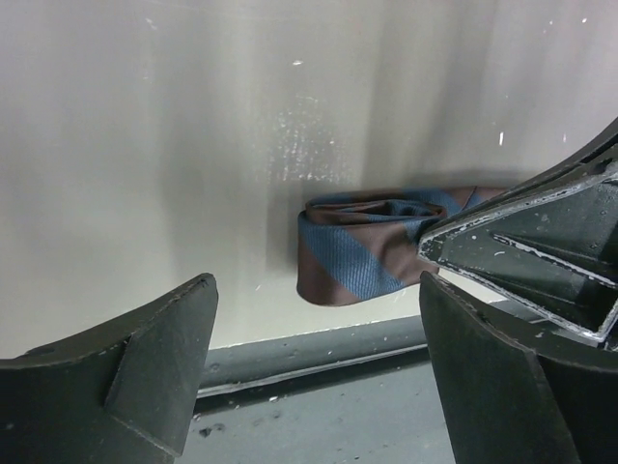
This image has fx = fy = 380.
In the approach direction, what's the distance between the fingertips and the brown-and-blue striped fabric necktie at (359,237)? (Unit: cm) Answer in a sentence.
Projected onto the approach axis, the distance from the fingertips to the brown-and-blue striped fabric necktie at (359,237) comes to 2.5 cm.
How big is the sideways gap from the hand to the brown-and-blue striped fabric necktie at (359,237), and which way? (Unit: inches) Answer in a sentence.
The arm's lateral step to align the jaws with the brown-and-blue striped fabric necktie at (359,237) is 0.7 in to the right.
